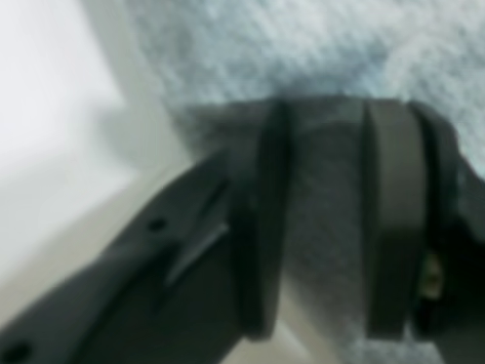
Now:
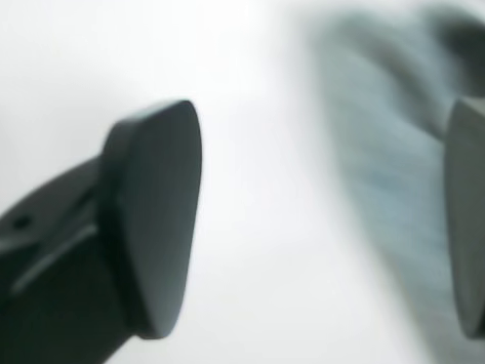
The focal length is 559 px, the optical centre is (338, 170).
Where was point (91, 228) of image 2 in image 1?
on the gripper
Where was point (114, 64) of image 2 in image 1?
out of view
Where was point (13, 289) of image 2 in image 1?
on the gripper
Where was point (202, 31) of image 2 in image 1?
out of view
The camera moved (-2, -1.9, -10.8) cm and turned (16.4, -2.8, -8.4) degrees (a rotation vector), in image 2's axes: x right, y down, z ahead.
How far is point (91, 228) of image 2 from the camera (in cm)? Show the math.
In image 1: it moves with the camera, so can't triangulate
Estimated depth ≈ 8.1 cm
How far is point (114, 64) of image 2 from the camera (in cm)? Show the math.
In image 1: out of view, so can't triangulate
Estimated depth ≈ 19.5 cm
